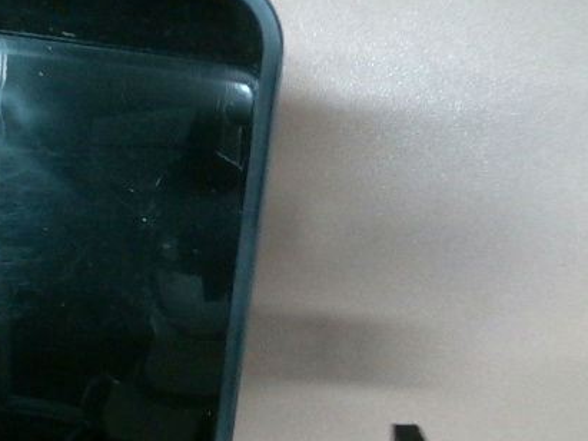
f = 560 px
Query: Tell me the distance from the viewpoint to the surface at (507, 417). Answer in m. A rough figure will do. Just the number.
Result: 0.23
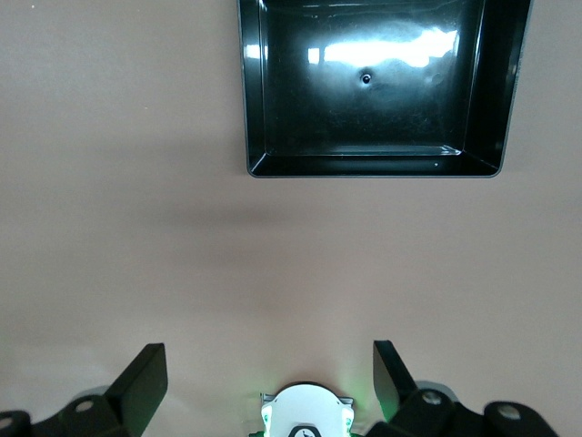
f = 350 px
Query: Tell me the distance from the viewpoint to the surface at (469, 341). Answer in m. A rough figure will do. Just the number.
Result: 0.65
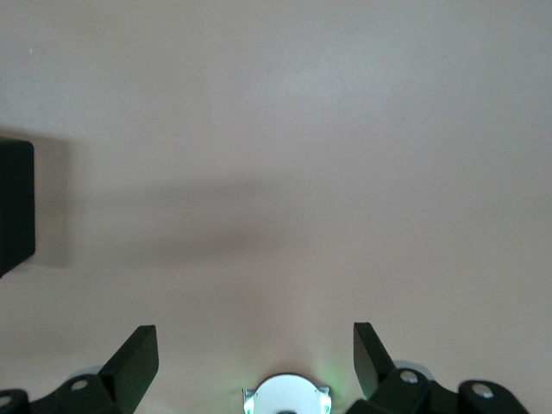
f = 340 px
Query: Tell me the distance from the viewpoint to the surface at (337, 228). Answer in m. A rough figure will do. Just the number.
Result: 0.64
